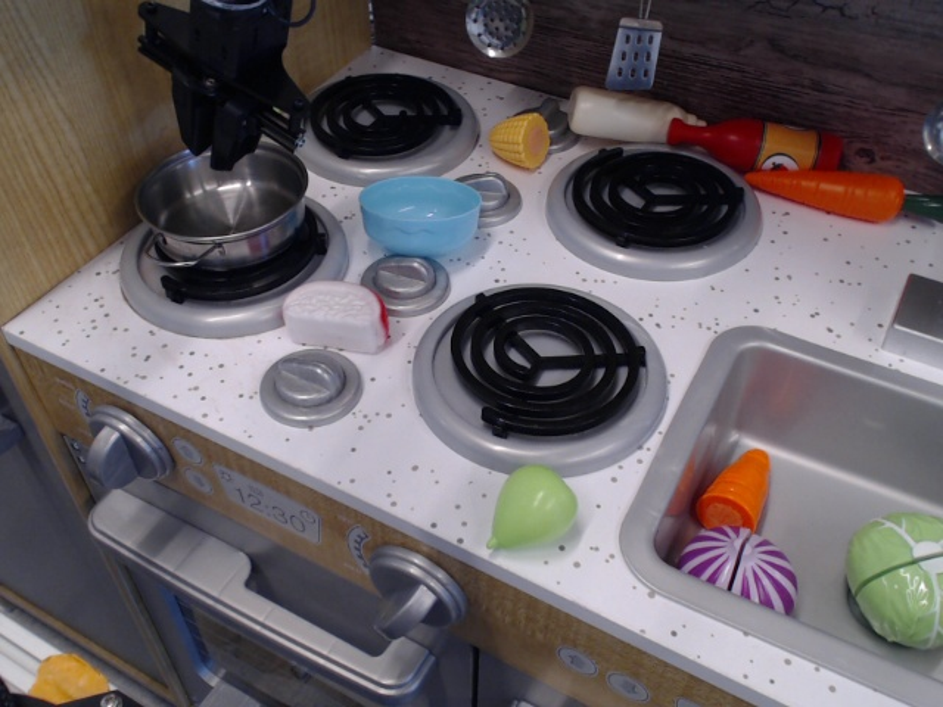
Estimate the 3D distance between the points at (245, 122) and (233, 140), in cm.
1.5
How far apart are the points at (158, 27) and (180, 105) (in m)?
0.04
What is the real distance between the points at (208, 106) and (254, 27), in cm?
7.7
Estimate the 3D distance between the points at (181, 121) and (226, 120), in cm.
3.7
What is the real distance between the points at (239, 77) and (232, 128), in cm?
2.9
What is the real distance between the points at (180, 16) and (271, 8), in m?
0.06
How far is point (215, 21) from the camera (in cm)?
42.2
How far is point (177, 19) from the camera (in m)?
0.46
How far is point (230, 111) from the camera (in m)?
0.46
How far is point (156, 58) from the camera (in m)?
0.47
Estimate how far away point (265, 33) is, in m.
0.45
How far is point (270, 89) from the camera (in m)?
0.45
